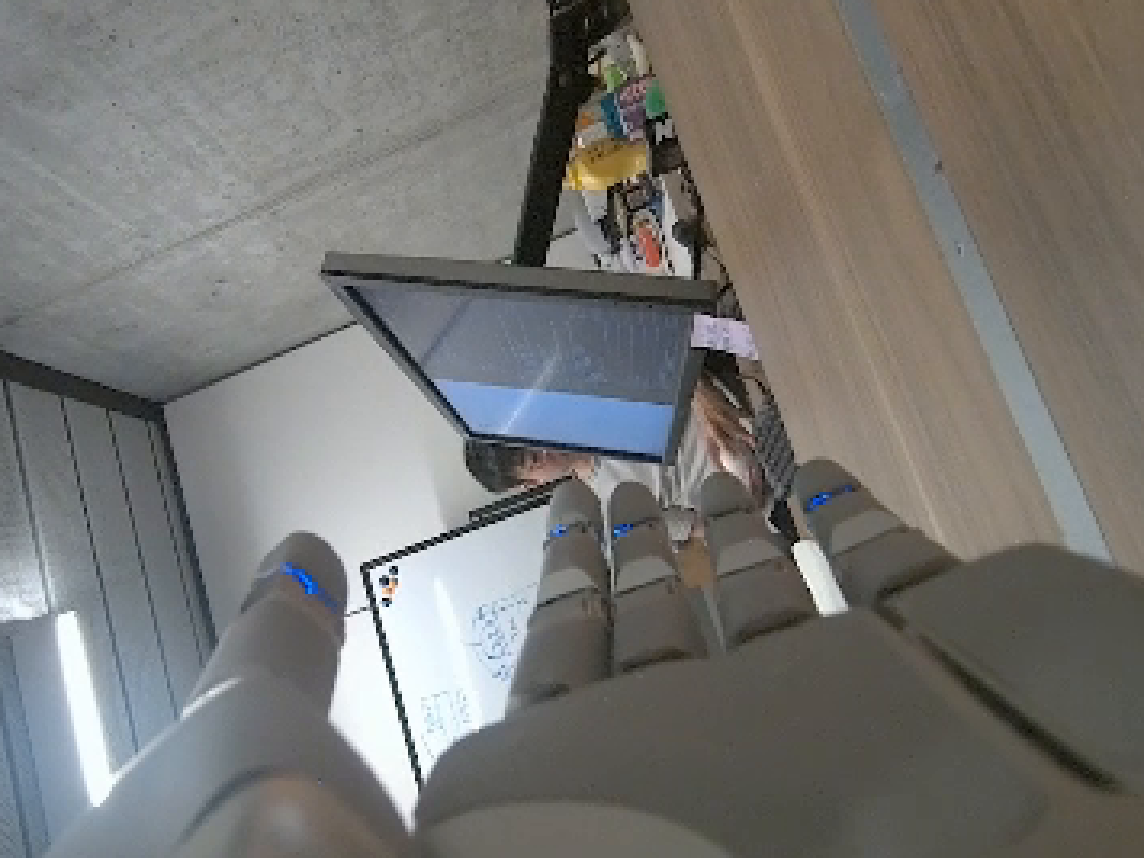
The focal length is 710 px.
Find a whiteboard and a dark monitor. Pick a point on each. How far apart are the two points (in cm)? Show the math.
Whiteboard: at (454, 586), depth ≈ 208.4 cm
Dark monitor: at (547, 355), depth ≈ 79.8 cm
Difference across the image ≈ 43.9 cm
Depth difference = 208.4 - 79.8 = 128.6 cm
Total distance = √(difference across the image² + depth difference²) = √(43.9² + 128.6²) = 135.9 cm
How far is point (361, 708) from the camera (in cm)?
229.8
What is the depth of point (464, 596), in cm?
207.5
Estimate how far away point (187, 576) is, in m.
2.473
